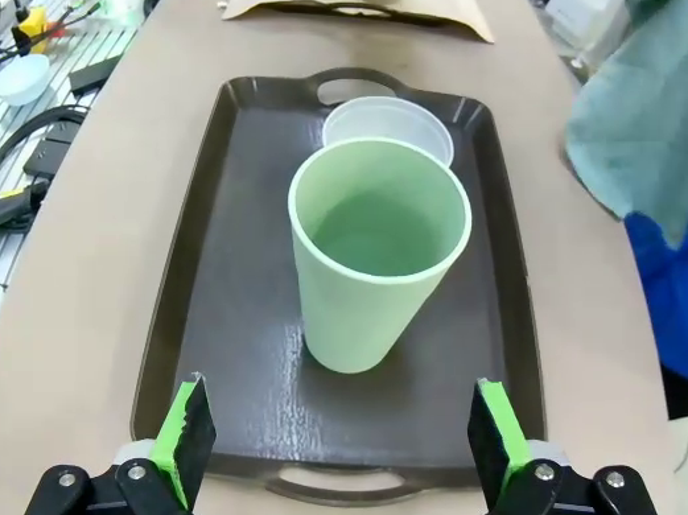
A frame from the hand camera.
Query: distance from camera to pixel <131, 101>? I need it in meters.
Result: 0.49
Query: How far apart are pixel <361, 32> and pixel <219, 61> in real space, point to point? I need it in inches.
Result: 8
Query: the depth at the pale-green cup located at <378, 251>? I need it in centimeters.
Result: 31
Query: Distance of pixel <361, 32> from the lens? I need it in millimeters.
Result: 592
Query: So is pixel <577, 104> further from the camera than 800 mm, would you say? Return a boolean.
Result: False
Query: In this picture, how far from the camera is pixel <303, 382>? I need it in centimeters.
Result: 34
